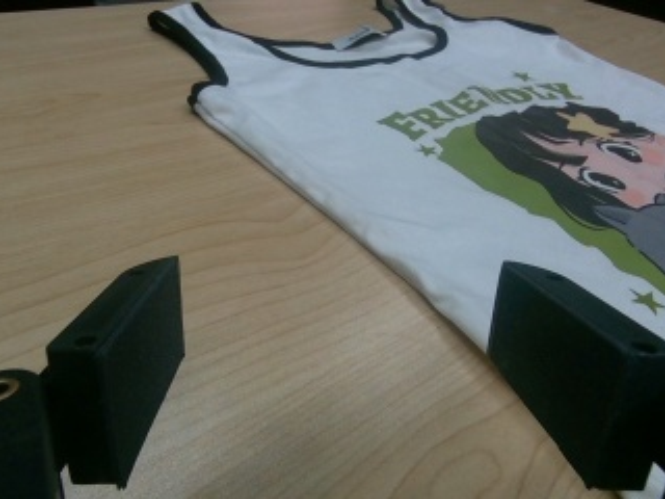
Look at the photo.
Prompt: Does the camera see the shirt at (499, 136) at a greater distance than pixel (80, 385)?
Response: yes

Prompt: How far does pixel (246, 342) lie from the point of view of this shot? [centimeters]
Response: 14.7 cm

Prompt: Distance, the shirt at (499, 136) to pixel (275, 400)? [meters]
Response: 0.218 m

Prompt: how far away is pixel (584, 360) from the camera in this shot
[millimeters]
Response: 77 mm

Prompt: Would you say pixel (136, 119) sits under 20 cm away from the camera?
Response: no

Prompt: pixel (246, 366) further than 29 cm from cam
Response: no

